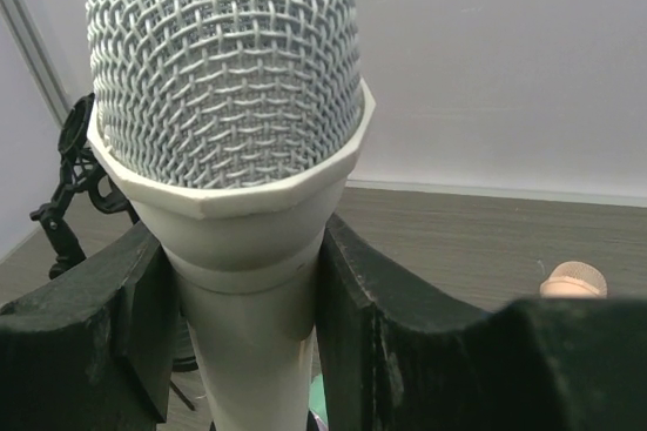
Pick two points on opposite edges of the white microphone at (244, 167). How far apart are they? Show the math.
Actual size: about 4.0 cm
Opposite edges: (107, 170), (354, 166)
Apparent size = sqrt((354 - 107)^2 + (170 - 166)^2) = 247 px
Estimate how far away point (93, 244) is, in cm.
67.7
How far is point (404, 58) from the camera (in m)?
0.596
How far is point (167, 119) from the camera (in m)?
0.074
